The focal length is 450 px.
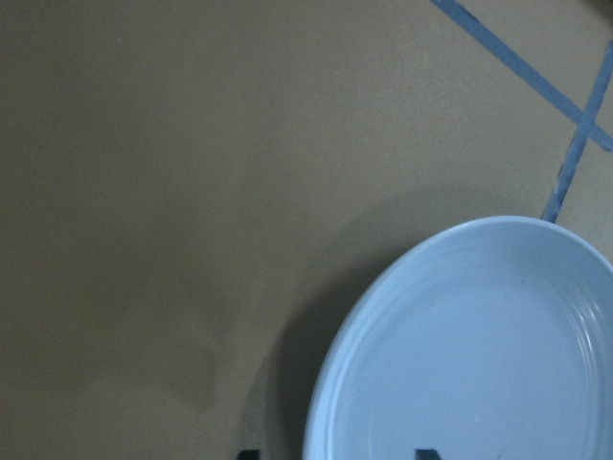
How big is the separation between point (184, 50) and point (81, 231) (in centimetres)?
8.2

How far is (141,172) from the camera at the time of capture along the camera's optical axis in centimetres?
17.3

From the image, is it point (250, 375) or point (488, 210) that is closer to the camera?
point (250, 375)

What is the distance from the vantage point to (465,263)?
0.702 feet

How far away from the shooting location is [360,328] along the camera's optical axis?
7.49 inches

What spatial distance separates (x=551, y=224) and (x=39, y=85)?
226 mm

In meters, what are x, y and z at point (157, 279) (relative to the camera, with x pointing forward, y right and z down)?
(0.175, -0.058, 0.018)

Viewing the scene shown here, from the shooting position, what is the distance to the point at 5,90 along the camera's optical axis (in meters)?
0.158

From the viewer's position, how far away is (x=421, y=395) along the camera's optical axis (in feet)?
0.691

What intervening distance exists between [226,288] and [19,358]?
77mm

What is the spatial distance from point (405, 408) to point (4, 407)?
162 millimetres

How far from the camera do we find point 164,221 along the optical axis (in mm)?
176

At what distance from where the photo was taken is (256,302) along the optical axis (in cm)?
18.8

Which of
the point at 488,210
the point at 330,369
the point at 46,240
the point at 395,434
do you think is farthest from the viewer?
the point at 488,210

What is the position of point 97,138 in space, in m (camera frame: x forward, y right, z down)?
(0.168, -0.079, -0.036)

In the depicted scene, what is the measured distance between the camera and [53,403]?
0.161 meters

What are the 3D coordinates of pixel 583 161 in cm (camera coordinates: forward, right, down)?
(25.7, 16.0, -4.1)

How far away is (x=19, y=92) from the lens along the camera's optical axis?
16.0cm

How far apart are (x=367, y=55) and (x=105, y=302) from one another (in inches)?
6.17

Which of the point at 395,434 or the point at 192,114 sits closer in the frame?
the point at 192,114

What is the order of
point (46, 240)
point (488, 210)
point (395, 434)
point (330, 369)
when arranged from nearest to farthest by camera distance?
point (46, 240)
point (330, 369)
point (395, 434)
point (488, 210)

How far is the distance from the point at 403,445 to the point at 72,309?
15.5 centimetres

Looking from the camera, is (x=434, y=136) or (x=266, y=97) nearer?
(x=266, y=97)
